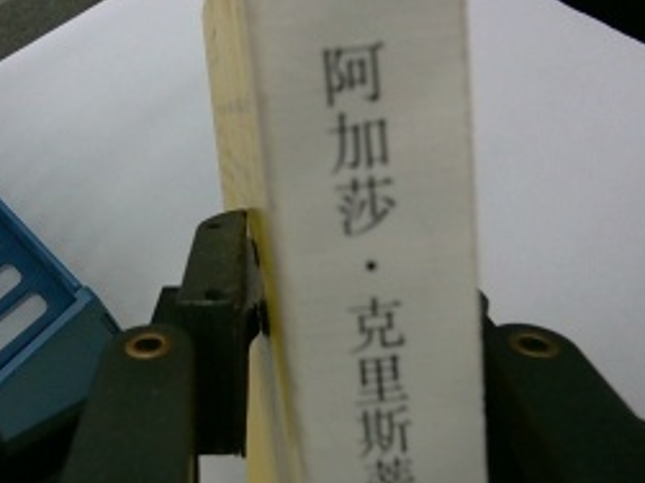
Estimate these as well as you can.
[request] Estimate the camera's range to the spot at x=307, y=309. In cm, please. Format: JSON
[reply] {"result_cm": 6.1}
[request] Seen from the camera, which is farther off, the spot at x=602, y=52 or the spot at x=222, y=432? Format: JSON
[reply] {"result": "spot at x=602, y=52"}
[request] For the spot at x=106, y=366 and the spot at x=8, y=175, whose distance to the camera is larger? Format: JSON
[reply] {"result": "spot at x=8, y=175"}
[request] The spot at x=142, y=183 — depth (cm)? Format: JSON
[reply] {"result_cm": 31.1}
[request] So is the spot at x=134, y=378 further from the camera than 15cm, would you say? Format: JSON
[reply] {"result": false}
